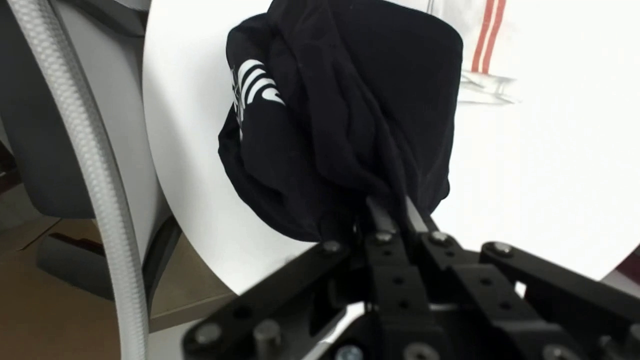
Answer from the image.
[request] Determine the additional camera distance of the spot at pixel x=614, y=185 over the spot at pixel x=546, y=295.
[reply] 50.8cm
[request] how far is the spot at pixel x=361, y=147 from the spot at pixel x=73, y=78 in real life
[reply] 17.7cm
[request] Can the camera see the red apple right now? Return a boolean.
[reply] false
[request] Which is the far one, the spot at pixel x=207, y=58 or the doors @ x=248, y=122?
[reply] I can't find the doors in this picture.
